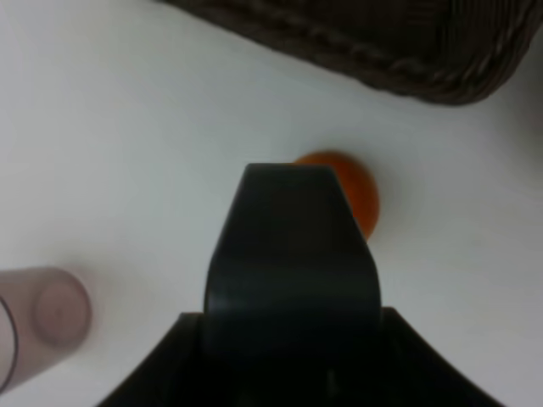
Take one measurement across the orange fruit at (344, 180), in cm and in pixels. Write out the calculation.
Real span ≈ 6.0 cm
Opposite edges: (318, 152), (378, 216)
Apparent span = √((378 - 318)² + (216 - 152)²) = 88 px
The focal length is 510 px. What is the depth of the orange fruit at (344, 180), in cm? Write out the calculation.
Distance from the camera = focal length · real span / apparent span = 510 · 6.0 / 88 = 34.8 cm
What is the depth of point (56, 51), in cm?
37.7
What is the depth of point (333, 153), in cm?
35.0
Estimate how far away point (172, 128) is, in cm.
36.8
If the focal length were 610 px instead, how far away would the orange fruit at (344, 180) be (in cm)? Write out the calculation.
Distance from the camera = focal length · real span / apparent span = 610 · 6.0 / 88 = 41.6 cm
